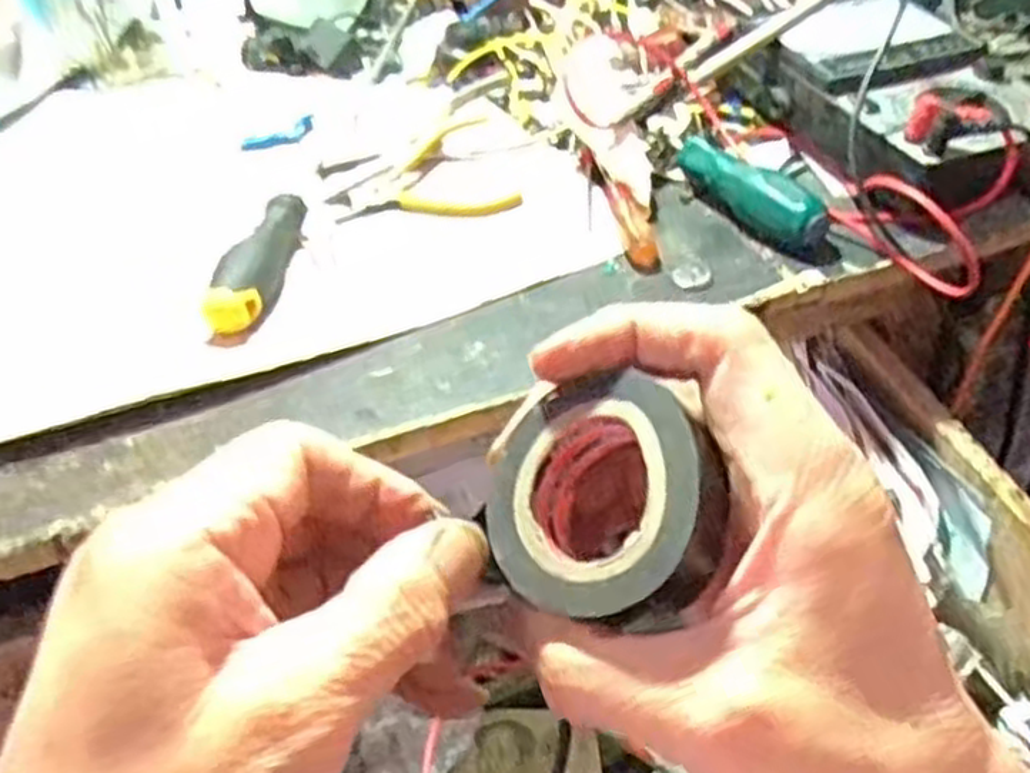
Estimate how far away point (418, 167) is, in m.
0.536
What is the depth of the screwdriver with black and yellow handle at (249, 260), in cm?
48.1
